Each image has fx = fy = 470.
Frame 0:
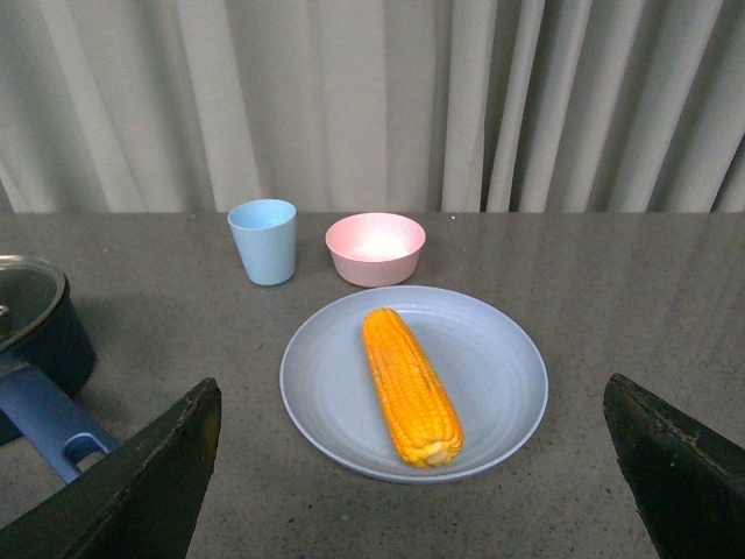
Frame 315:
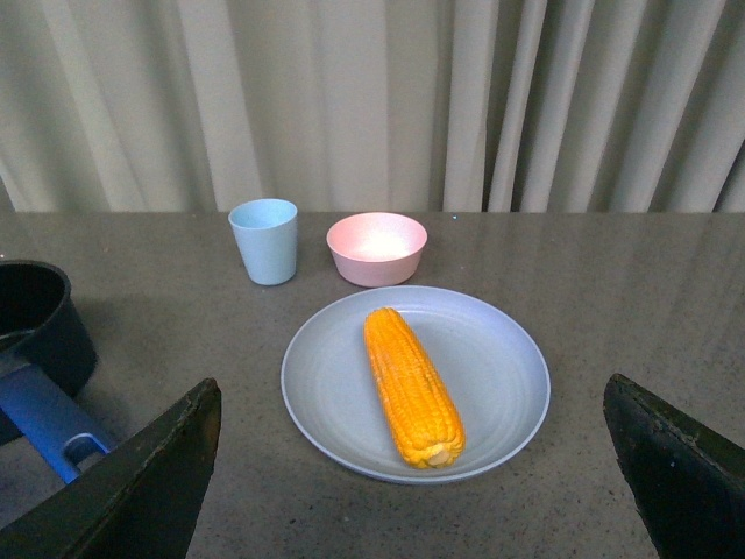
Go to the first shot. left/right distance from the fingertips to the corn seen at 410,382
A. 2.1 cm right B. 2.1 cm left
A. 2.1 cm right
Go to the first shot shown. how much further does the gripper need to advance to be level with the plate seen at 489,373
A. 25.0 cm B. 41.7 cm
A. 25.0 cm
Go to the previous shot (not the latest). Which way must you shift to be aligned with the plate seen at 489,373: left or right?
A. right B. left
A. right
